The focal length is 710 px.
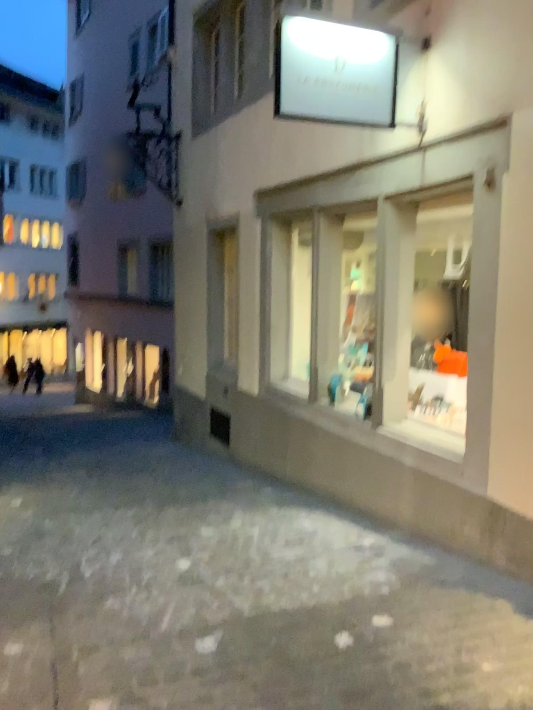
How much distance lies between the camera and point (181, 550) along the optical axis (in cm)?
437

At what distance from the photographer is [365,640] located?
3.00 metres

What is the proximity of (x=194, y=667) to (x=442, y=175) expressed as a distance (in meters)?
3.11

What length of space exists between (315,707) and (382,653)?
0.48m

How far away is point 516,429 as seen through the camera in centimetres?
383

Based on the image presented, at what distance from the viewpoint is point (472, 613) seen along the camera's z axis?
323 centimetres

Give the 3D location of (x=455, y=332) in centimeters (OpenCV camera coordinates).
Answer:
(121, -14, 456)

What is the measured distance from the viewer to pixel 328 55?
4.21 metres

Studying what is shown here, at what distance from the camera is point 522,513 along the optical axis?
12.3 ft

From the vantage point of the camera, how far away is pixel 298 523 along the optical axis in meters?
4.94

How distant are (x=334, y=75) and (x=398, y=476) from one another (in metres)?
2.66

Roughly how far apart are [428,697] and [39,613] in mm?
1893

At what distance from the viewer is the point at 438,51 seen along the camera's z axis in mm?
4406

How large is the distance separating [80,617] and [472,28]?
3.78 meters

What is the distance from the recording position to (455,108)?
4.28 m

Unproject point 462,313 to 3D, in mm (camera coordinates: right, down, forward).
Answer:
(1224, -263, 4460)

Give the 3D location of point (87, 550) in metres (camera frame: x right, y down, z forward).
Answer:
(-1.11, 1.21, 4.40)
